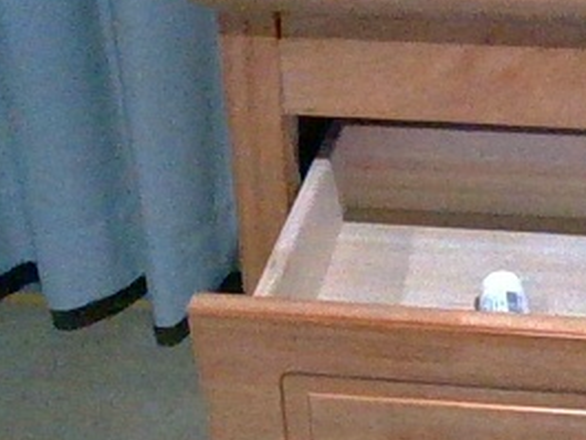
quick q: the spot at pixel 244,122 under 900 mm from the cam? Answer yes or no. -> yes
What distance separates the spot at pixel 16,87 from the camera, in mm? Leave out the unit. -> 921
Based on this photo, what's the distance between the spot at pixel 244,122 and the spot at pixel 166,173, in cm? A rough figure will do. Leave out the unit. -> 38
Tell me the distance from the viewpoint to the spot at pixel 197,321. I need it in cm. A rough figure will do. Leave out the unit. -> 38
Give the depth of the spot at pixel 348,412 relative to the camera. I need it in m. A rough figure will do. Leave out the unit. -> 0.39
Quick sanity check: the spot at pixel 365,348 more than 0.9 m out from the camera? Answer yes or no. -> no
